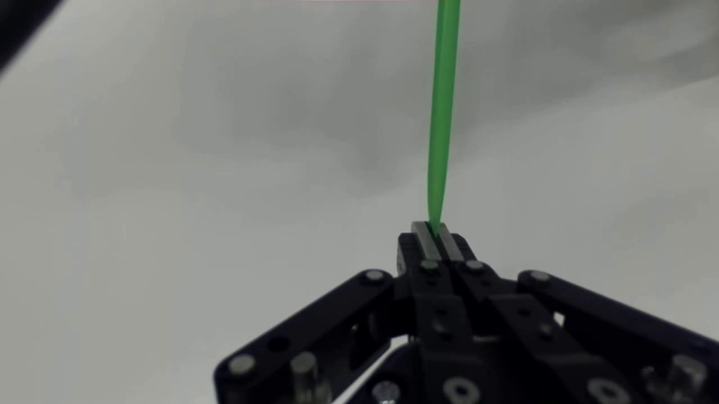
### In this picture, how far from the camera is the spot at pixel (238, 85)?
Around 21.0cm.

### Looking at this photo, what's the depth of the spot at pixel (100, 36)?
Somewhere near 21.7cm.

### Between the spot at pixel (238, 85) and the spot at pixel (299, 306), how far is it?
It's about 12.8cm.

### From the viewpoint of this shot, is the spot at pixel (89, 275) under 39cm away?
yep

